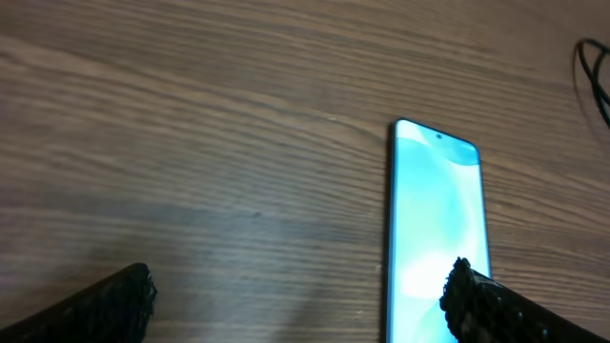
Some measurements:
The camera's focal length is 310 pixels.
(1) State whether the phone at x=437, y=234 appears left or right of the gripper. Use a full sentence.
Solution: From the hand's current position, the phone at x=437, y=234 is to the right.
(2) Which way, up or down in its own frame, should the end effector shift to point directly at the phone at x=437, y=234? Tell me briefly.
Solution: It's down in the gripper's frame.
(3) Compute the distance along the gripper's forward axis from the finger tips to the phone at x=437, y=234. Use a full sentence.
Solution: For the fingertips to be even with the phone at x=437, y=234, the arm must advance 0.084 m.
